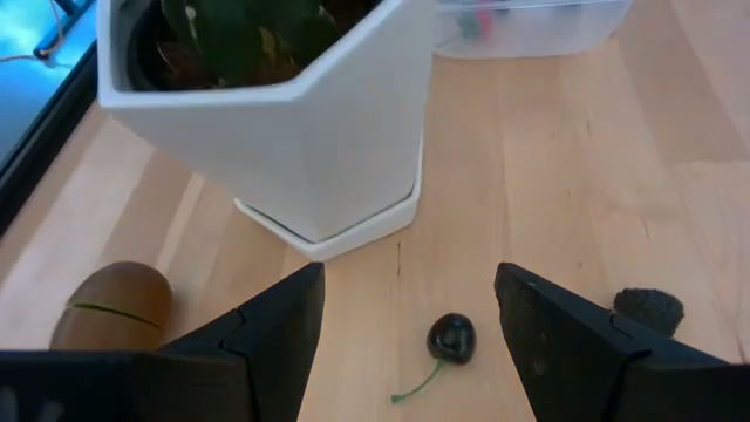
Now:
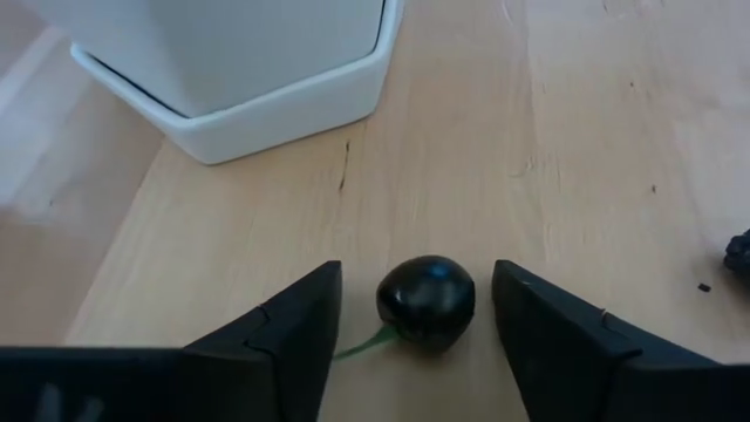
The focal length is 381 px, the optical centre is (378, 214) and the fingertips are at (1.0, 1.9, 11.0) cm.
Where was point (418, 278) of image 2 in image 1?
[447, 327]
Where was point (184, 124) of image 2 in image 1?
[311, 248]
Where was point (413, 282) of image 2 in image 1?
[444, 330]
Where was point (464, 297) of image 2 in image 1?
[471, 337]
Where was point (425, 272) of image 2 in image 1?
[450, 324]
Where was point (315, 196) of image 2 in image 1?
[384, 278]
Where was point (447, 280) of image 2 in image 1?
[462, 328]
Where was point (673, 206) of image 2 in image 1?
[591, 275]
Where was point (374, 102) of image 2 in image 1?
[413, 216]
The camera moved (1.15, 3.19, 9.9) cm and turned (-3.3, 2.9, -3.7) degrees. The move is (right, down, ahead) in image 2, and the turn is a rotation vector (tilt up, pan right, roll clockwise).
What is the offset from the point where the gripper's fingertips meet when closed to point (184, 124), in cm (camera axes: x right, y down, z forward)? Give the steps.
Same point in image 1: (311, 248)
Lens distortion: small
With the camera's turn undone = (311, 248) rotated by (3.3, -2.9, 3.7) degrees = (290, 221)
Disparity in x = 290 − 184 = 106 px
Pixels from centre = 290 − 378 = -88 px
Depth = (focal length × move right − pixels from centre × move ahead) / disparity = (381 × 1.15 − (-88) × 9.9) / 106 = (438.15 − (-871.2)) / 106 = 1309.35 / 106 = 12.4 cm
Right of the camera = (x − centre x) × depth / focal length = (184 − 378) × 12.4 / 381 = -6.3 cm
Down from the camera = (y − centre y) × depth / focal length = (124 − 214) × 12.4 / 381 = -2.9 cm
Offset = (right, down, depth) − fingertips = (-6.3, -2.9, 12.4) − (1.0, 1.9, 11.0) = (-7.3, -4.8, 1.4) cm
Between the fingers? no
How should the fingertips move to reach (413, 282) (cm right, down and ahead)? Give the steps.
Same point in image 1: (444, 330)
Lens distortion: small
With the camera's turn undone = (444, 330) rotated by (3.3, -2.9, 3.7) degrees = (417, 309)
Disparity in y = 309 − 282 = 27 px
Pixels from centre = 309 − 214 = 95 px
Depth = (focal length × move down − pixels from centre × move ahead) / disparity = (381 × 3.19 − 95 × 9.9) / 27 = (1215.39 − 940.5) / 27 = 274.89 / 27 = 10.2 cm
Right of the camera = (x − centre x) × depth / focal length = (413 − 378) × 10.2 / 381 = 0.9 cm
Down from the camera = (y − centre y) × depth / focal length = (282 − 214) × 10.2 / 381 = 1.8 cm
Offset = (right, down, depth) − fingertips = (0.9, 1.8, 10.2) − (1.0, 1.9, 11.0) = (-0.1, -0.1, -0.8) cm
Between the fingers? yes
